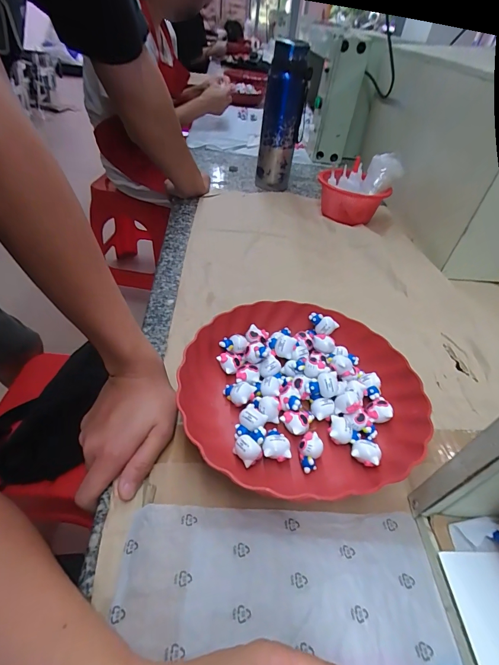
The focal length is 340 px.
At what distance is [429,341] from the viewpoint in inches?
18.48

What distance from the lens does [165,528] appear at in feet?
0.858

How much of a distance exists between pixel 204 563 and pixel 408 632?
15.0 cm

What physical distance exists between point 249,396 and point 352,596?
180mm

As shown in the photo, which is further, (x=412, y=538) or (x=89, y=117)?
(x=89, y=117)

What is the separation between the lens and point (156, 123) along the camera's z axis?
0.586 meters

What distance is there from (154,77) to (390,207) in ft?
1.984

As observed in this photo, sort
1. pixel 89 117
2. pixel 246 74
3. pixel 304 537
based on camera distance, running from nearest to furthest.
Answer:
pixel 304 537
pixel 89 117
pixel 246 74

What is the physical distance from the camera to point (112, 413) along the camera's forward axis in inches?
12.35

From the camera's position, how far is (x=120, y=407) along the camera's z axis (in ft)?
1.035

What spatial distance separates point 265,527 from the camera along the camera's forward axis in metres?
0.276

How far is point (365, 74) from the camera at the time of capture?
945 millimetres

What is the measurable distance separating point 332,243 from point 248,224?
0.168 meters

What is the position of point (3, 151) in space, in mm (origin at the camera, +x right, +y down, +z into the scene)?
(-156, -115, 217)

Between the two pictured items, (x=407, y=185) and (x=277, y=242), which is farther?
(x=407, y=185)

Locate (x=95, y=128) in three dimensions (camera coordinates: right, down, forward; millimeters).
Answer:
(-581, -768, 1284)

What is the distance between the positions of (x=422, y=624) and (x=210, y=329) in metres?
0.306

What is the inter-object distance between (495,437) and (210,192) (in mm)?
746

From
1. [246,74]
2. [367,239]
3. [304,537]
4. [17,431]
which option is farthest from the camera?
[246,74]

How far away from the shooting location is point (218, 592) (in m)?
0.239

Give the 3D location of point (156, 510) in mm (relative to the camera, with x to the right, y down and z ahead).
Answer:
(-74, 141, 270)

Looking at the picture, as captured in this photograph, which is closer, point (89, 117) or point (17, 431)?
point (17, 431)

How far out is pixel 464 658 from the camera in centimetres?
23.2
